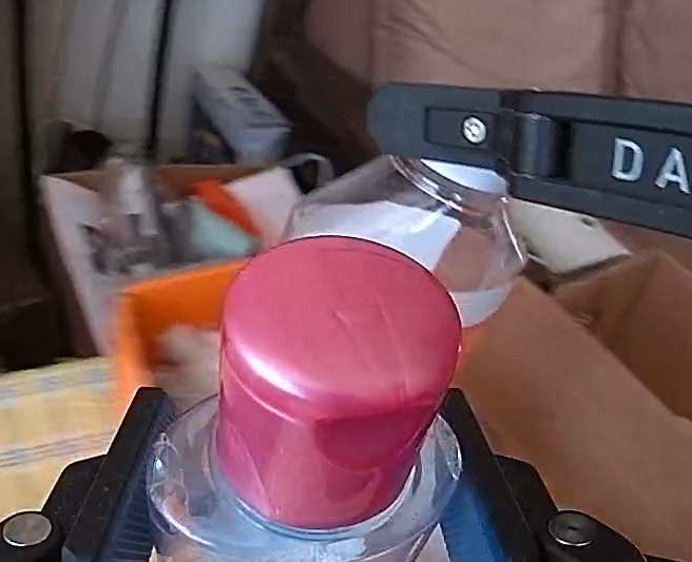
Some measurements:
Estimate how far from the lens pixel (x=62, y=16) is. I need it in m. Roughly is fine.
It's about 0.89 m away.
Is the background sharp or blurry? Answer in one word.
Blurry
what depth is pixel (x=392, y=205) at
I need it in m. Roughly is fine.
The camera is 0.16 m from pixel (x=392, y=205).
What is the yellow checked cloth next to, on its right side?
an orange container
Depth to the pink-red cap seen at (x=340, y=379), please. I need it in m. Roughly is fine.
Somewhere near 0.06 m.
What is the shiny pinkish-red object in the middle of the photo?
a bottle cap
